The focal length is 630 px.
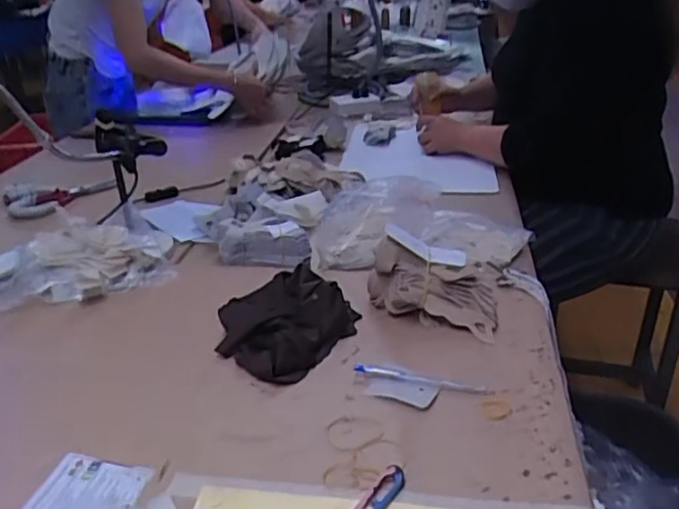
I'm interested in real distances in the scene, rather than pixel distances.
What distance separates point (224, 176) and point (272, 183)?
165mm

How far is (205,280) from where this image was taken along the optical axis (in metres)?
0.82

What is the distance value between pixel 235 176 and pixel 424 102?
48.4 cm

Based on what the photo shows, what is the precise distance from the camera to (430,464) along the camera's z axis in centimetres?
53.8

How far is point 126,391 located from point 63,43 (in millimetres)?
1247

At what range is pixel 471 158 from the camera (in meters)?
1.34

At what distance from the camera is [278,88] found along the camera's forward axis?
180.3 cm

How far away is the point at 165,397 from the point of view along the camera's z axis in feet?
2.08

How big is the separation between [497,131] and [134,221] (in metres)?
0.79

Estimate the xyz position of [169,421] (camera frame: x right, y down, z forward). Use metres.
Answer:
(-0.162, 0.160, 0.605)

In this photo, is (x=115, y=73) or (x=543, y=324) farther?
(x=115, y=73)

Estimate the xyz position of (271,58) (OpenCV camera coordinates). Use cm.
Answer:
(-18.5, -53.2, 171.4)

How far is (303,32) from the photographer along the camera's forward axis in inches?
83.07

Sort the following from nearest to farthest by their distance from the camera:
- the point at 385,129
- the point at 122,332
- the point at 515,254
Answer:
the point at 122,332 < the point at 515,254 < the point at 385,129

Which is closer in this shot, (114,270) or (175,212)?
(114,270)

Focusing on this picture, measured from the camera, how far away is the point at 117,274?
80.9cm

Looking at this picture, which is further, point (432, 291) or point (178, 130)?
point (178, 130)

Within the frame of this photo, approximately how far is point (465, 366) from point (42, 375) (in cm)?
46.6

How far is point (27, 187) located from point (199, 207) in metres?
0.35

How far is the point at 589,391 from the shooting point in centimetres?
159.3

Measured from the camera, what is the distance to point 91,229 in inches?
33.71

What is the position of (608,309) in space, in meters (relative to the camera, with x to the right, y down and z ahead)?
(0.870, 0.178, 2.042)

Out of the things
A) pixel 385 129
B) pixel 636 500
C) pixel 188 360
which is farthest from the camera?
pixel 385 129
